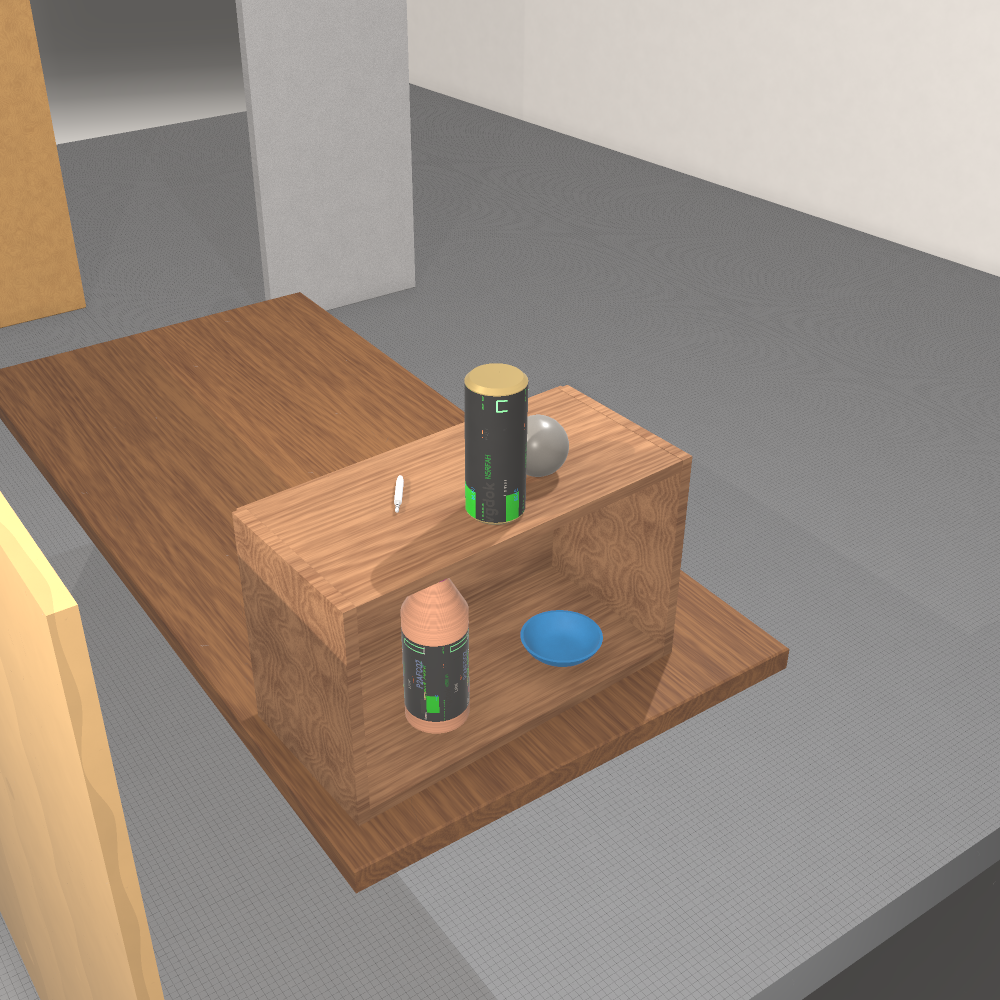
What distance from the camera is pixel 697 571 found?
2.826m

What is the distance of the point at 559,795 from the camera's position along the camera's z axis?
2.261 metres

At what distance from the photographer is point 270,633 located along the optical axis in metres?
1.147

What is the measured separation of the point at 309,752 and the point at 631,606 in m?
0.379

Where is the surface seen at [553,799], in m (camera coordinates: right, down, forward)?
(0.095, 0.530, 2.253)

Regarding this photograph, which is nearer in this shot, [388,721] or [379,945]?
[388,721]

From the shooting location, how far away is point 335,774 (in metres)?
1.137

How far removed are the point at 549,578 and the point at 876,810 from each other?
111.3 centimetres

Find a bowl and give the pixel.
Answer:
(561, 637)

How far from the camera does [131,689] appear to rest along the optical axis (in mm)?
2486

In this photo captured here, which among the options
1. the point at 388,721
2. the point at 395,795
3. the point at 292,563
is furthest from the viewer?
the point at 388,721

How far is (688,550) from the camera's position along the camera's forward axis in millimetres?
2893

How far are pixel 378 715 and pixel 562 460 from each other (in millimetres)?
312

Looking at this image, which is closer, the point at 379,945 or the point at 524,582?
the point at 524,582

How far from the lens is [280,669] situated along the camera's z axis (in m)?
1.158

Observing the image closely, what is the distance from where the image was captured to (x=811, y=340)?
3.804 metres

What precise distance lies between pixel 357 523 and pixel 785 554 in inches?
76.27

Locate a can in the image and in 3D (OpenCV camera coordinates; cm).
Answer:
[495,443], at (-0.4, -4.7, 105.8)

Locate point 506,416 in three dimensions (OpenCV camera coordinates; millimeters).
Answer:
(5, -69, 1045)
